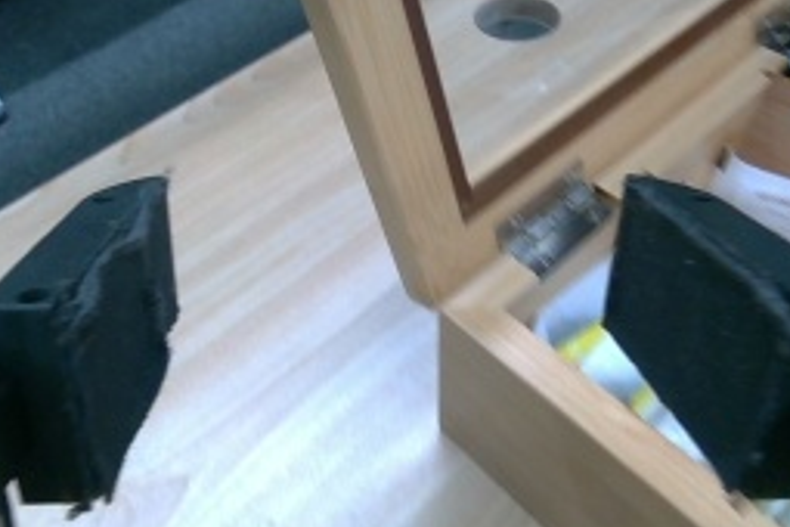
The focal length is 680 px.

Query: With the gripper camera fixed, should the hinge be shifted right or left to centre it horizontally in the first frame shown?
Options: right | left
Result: left
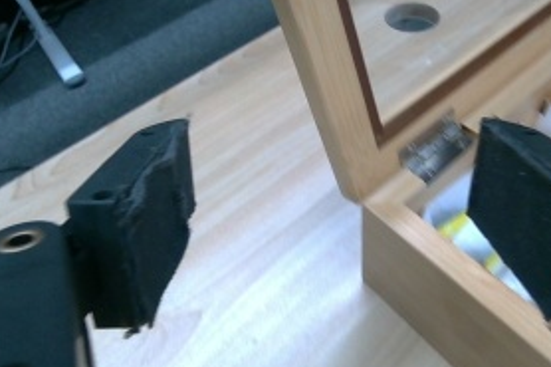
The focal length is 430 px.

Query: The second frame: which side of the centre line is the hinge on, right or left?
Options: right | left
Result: right
